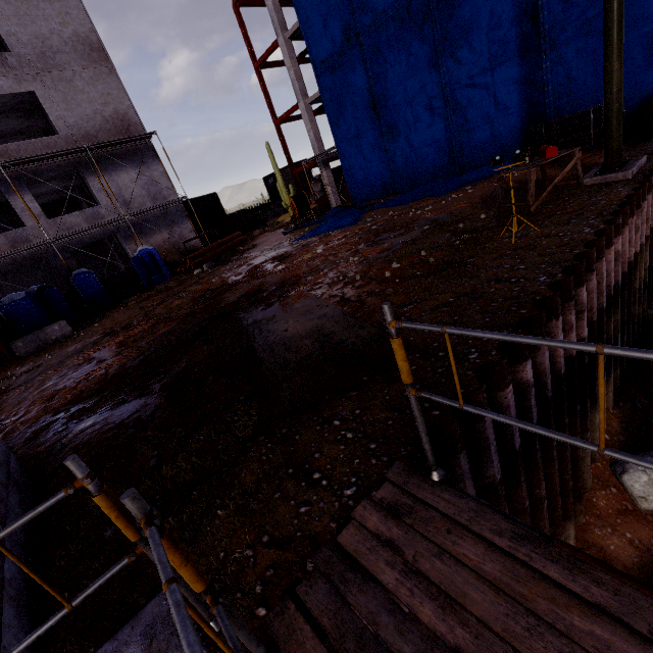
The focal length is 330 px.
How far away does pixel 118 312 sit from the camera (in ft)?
51.2

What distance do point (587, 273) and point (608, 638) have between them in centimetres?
494

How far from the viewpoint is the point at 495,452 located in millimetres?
3393

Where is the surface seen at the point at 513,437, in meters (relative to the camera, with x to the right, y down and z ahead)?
(2.11, 1.25, 3.68)

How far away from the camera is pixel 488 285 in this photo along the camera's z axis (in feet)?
16.2

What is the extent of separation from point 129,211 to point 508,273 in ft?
77.0

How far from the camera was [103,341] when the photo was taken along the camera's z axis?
436 inches

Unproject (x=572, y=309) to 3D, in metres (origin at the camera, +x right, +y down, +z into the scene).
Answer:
(3.38, -0.23, 4.48)

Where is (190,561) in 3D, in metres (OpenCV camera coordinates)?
(-0.54, 0.93, 1.29)

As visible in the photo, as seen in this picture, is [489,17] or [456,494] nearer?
[456,494]

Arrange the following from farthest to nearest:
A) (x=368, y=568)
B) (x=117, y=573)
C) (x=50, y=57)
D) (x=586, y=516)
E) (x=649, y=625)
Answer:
1. (x=50, y=57)
2. (x=586, y=516)
3. (x=117, y=573)
4. (x=368, y=568)
5. (x=649, y=625)

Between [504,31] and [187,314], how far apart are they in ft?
52.9

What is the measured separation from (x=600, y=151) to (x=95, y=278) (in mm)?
23334

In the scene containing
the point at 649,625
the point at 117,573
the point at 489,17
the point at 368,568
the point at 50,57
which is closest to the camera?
the point at 649,625

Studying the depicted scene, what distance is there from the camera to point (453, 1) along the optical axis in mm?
13398

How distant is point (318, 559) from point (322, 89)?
2396 centimetres

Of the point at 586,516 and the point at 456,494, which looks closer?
the point at 456,494

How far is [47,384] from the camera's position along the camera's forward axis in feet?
27.6

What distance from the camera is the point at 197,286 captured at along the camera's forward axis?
48.9 ft

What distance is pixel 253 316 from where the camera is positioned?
750cm

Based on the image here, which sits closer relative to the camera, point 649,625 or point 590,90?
point 649,625

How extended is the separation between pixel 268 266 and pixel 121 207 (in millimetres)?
14226

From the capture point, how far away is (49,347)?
13.5 m
